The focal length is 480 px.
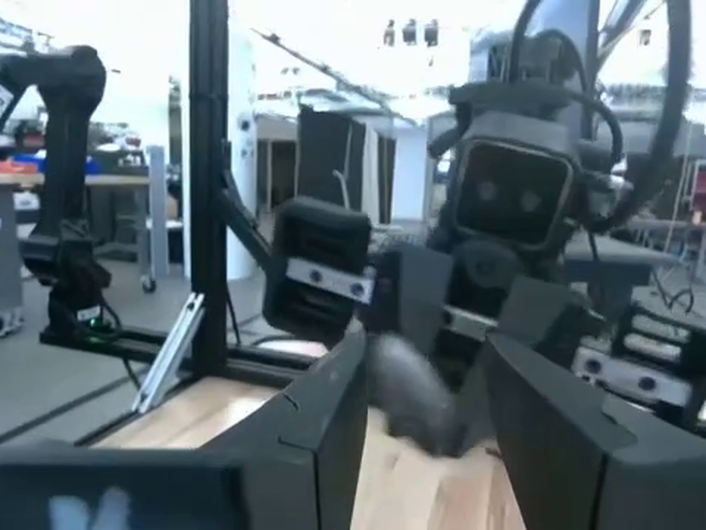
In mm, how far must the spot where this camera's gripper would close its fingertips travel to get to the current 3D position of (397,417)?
38

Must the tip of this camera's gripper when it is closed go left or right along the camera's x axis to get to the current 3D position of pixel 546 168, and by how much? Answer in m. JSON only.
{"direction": "right", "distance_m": 0.060}

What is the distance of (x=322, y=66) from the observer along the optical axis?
4.671m

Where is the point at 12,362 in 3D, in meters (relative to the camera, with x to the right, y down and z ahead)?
(-1.813, 0.523, 2.625)

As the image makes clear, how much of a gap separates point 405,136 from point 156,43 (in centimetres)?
241.7

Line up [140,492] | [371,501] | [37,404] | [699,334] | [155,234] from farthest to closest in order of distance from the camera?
[155,234] → [37,404] → [371,501] → [699,334] → [140,492]

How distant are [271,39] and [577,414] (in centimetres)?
518.6

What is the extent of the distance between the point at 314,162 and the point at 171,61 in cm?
202.1

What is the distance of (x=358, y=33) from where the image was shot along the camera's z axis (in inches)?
179.28

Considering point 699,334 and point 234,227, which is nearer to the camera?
point 699,334

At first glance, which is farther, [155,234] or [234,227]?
[155,234]

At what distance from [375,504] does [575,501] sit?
356mm

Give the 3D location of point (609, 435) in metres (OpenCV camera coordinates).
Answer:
(0.033, 0.022, 0.059)

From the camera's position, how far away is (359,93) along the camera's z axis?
472.7 cm

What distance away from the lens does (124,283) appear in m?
4.099

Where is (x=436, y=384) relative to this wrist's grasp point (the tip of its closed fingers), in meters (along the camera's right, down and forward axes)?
(0.008, 0.016, 0.030)

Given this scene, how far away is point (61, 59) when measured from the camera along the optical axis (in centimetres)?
65.4

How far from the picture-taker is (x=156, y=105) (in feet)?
14.866

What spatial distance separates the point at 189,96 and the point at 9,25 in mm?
4923

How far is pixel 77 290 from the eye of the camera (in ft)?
2.267

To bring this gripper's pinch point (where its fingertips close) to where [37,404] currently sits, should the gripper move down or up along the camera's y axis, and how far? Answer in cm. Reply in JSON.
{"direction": "down", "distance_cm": 60.5}

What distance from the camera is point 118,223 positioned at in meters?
4.271

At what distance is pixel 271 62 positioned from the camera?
4.692 m

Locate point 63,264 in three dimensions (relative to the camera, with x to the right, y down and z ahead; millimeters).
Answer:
(-394, -1, 669)

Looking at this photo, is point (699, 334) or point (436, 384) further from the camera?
point (699, 334)

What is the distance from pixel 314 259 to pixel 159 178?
420.5cm

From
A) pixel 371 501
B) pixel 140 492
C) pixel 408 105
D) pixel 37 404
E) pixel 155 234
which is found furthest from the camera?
pixel 408 105
